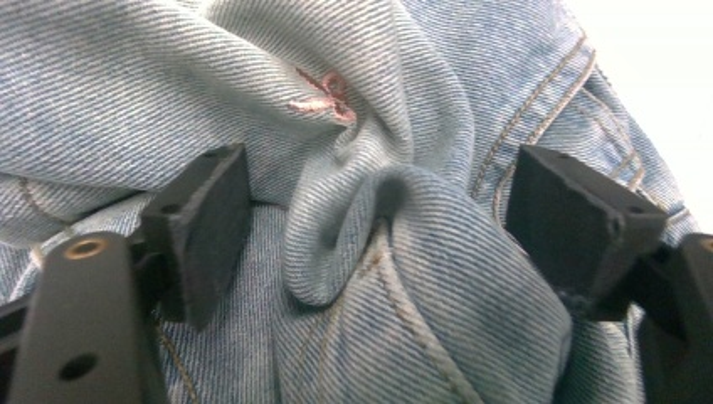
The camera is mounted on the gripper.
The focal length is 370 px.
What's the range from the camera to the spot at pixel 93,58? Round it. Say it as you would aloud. Seven centimetres.
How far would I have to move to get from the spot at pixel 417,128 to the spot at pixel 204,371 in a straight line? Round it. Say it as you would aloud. Seven centimetres.
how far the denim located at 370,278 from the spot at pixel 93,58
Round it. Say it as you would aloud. Seven centimetres.
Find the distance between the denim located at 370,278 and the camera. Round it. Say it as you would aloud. Six centimetres.
